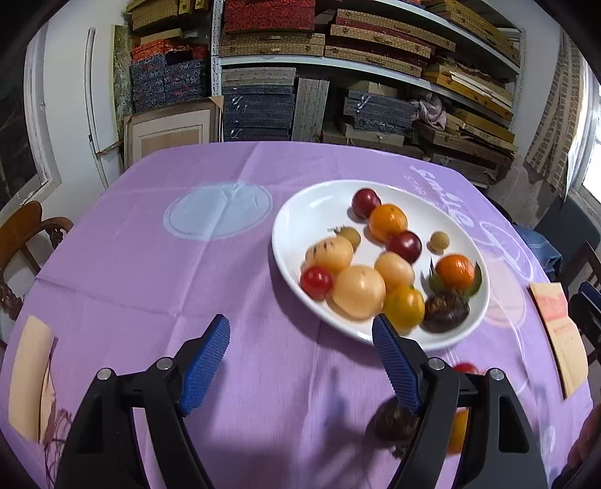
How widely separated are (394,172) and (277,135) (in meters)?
0.924

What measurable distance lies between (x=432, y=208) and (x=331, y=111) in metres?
1.198

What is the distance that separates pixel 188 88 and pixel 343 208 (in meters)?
1.312

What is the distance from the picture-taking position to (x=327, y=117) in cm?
121.8

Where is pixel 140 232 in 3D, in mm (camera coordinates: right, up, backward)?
(-235, 35, -276)

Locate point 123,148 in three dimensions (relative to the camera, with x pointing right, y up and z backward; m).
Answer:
(-1.134, 0.692, -1.026)

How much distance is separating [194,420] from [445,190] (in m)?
0.601

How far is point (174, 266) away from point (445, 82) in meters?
1.446

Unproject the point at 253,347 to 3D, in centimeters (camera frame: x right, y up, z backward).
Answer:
(-4.0, -7.6, -18.0)

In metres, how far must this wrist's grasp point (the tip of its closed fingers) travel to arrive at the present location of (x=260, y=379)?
0.075

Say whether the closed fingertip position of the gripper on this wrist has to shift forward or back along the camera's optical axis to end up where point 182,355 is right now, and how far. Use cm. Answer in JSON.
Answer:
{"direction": "back", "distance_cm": 5.4}

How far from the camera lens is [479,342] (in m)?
0.187

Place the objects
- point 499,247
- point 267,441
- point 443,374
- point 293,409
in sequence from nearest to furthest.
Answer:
point 443,374, point 267,441, point 293,409, point 499,247

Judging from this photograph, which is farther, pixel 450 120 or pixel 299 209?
pixel 450 120

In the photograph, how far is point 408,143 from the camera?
47.04 inches

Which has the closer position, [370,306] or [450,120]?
[370,306]

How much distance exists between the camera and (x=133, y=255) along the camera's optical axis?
243 millimetres

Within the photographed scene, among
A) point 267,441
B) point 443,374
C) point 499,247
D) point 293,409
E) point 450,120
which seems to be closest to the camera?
point 443,374

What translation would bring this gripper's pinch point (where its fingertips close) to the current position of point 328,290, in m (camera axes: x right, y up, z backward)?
(0.024, 0.006, -0.066)

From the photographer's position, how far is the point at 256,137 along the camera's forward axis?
1.179 metres

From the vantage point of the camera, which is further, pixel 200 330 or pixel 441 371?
pixel 200 330

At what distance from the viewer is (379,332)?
108mm

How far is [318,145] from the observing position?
1.826 ft

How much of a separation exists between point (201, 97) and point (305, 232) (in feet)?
4.211

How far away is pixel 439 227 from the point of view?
292mm

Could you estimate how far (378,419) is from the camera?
0.133 m

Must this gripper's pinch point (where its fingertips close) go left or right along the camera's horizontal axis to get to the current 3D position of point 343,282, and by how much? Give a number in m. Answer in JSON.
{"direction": "right", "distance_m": 0.035}
